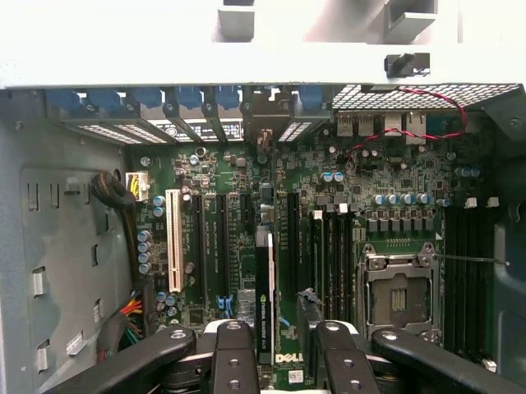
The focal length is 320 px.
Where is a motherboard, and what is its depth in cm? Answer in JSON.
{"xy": [325, 217], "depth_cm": 27.5}
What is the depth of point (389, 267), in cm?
28.7
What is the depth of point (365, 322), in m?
0.289
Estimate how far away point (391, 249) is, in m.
0.291
